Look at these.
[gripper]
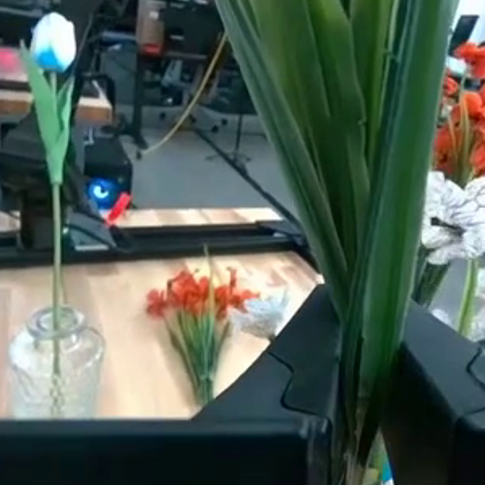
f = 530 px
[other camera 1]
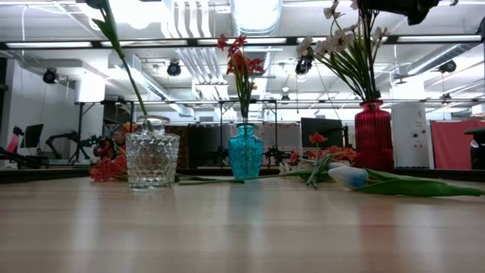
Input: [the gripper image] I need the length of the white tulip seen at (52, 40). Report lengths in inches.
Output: 1.8 inches.
